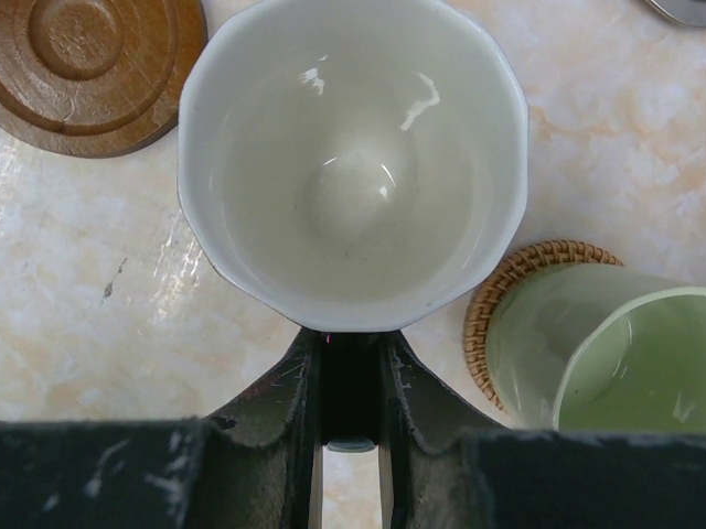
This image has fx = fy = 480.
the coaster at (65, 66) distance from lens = 8.5 inches
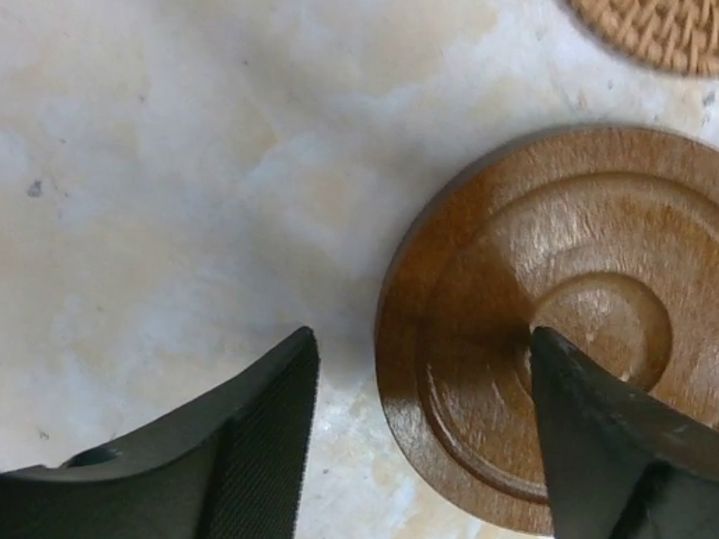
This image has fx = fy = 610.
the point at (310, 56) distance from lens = 5.4 inches
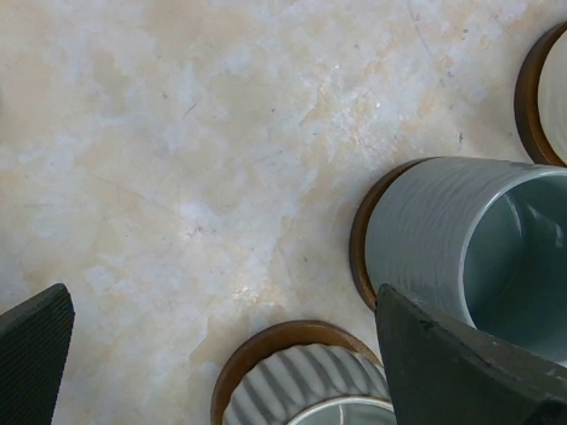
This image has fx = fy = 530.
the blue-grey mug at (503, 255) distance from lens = 12.9 inches
